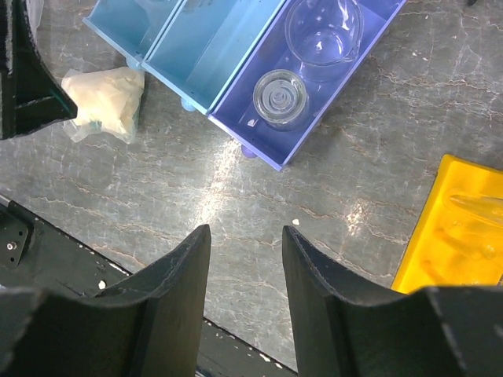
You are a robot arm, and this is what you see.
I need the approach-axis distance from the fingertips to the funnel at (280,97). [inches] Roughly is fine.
4in
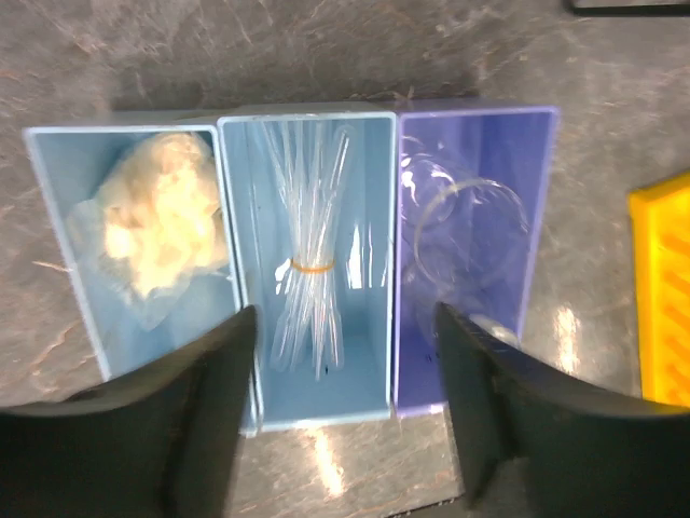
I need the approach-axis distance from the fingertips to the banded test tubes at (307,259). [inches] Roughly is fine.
3in
